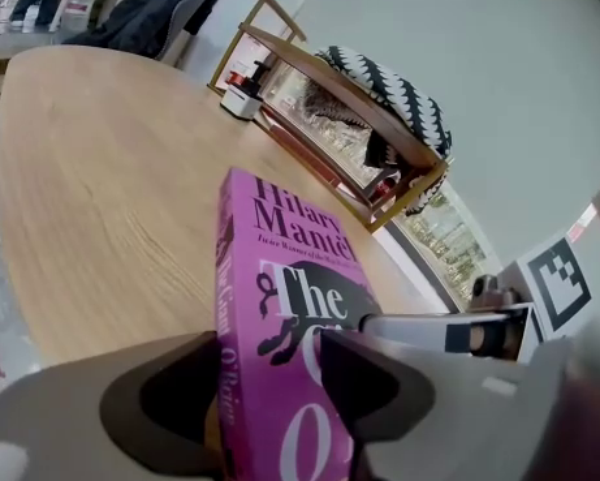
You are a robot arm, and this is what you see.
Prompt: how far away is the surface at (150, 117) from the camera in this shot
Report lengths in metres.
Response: 0.191 m.

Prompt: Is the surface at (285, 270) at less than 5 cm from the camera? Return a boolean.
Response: False

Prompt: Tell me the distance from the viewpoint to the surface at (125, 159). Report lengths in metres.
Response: 0.129 m.

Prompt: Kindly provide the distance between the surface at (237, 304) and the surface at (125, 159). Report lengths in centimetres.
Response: 16.6 cm.

